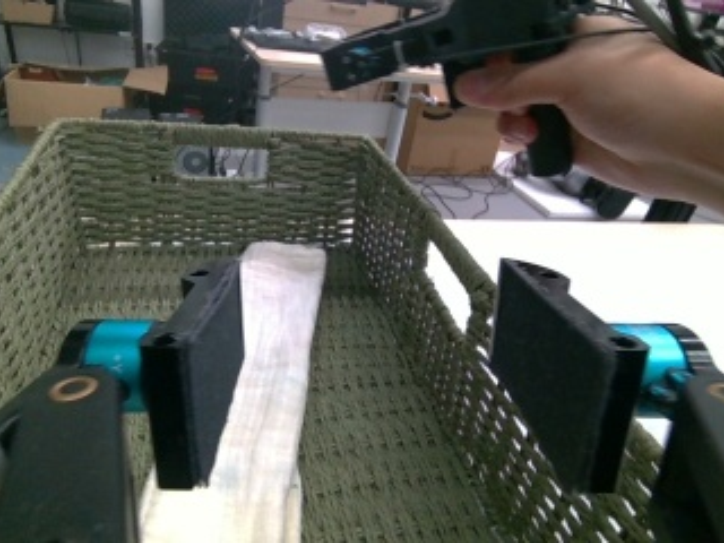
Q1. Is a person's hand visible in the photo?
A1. Yes, a person's hand is visible at the upper right.

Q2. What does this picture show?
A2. A gripper with two black jaws is held over a green woven basket with a pale cloth inside, while a hand holds a black device at the upper right of a cluttered room.

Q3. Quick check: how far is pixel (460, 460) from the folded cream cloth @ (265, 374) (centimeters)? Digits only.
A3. 12.9

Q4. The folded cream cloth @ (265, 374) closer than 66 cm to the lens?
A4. yes

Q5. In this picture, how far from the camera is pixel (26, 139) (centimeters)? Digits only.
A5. 227.8

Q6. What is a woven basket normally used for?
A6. It is normally used for storing or carrying things.

